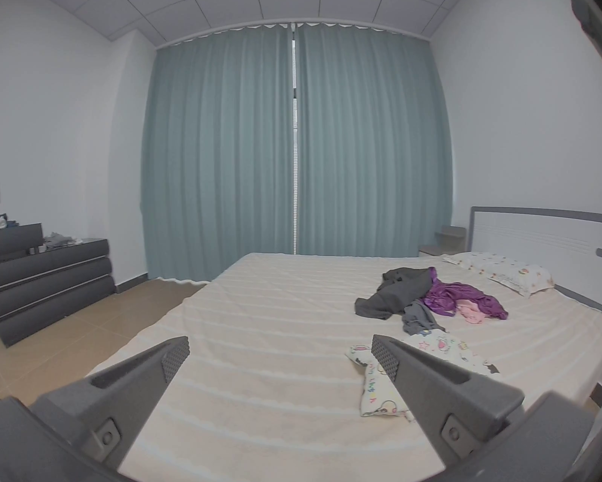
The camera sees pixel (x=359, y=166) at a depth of 170.9 centimetres.
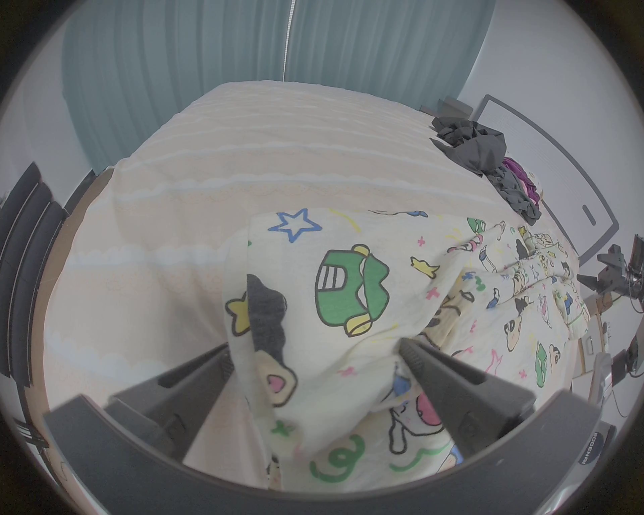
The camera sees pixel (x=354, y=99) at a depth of 51.9 centimetres.
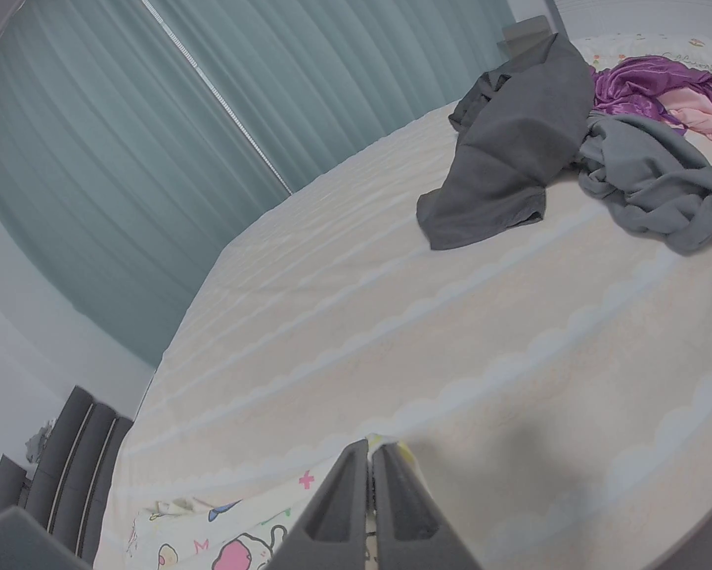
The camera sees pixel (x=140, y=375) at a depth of 149.7 centimetres.
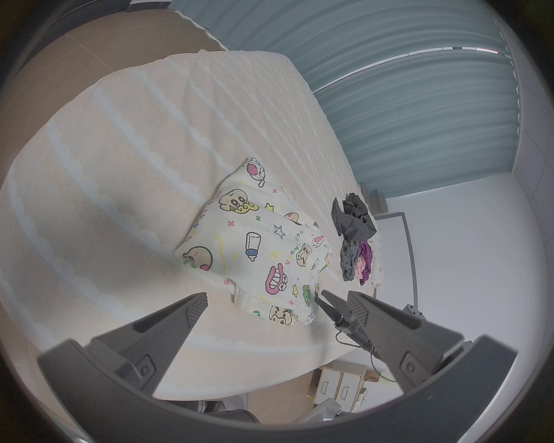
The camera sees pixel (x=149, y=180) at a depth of 13.6 centimetres.
